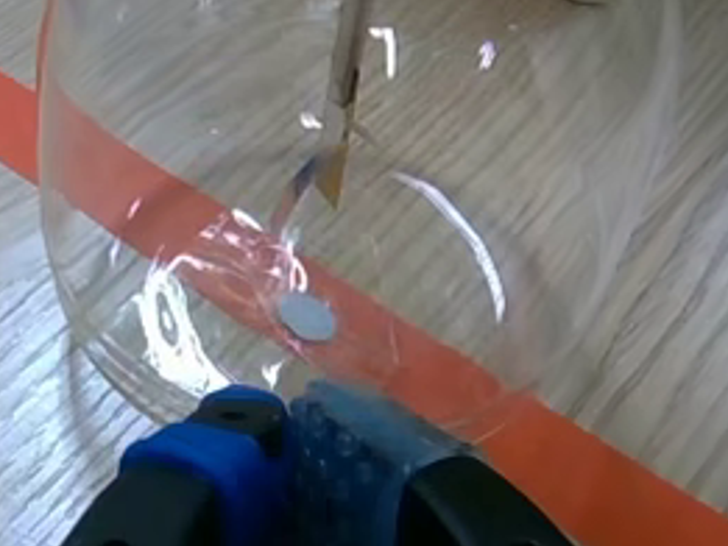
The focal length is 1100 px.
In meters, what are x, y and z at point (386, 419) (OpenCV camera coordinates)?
(0.002, 0.018, 0.133)

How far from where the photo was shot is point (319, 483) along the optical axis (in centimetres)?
13.5

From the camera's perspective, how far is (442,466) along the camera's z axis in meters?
0.12

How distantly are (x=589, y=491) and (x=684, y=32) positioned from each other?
133 millimetres

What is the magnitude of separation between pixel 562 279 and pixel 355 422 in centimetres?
9.3

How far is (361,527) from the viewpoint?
0.13 metres

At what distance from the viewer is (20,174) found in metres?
0.22

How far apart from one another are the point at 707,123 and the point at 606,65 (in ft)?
0.08

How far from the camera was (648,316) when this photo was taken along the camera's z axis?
0.22 m

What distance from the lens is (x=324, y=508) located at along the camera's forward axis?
0.13 m

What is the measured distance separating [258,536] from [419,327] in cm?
7.8

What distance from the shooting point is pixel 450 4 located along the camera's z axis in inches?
10.59

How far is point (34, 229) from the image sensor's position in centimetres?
21.0

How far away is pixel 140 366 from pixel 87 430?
0.58 inches

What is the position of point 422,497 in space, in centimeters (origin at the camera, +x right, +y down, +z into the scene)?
(0.6, 2.4, 11.6)

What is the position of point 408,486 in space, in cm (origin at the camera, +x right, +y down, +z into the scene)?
(0.5, 2.3, 11.9)

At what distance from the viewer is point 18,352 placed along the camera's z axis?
0.19 meters

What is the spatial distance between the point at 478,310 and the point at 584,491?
37 millimetres
